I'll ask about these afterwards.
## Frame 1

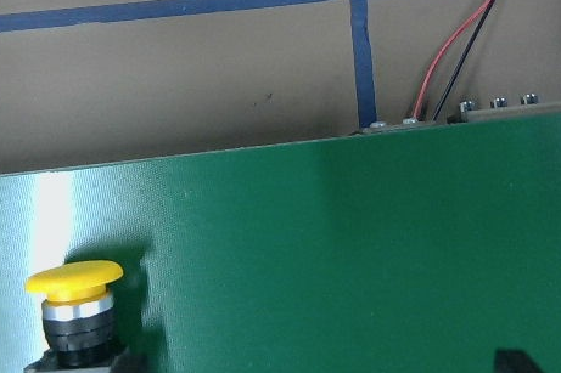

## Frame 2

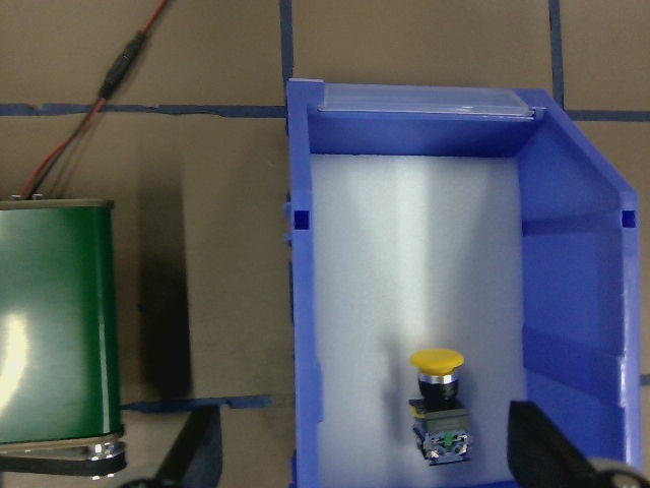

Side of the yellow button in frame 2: right.
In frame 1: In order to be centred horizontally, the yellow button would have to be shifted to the right.
